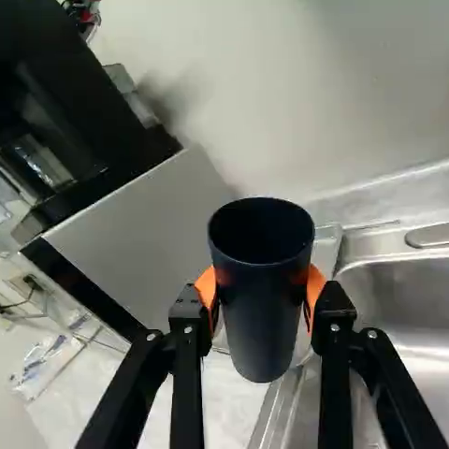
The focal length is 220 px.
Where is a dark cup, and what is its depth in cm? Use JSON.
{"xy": [262, 238], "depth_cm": 16.6}
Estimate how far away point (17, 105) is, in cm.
34.7
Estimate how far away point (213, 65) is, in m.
0.458
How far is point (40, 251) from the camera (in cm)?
26.6
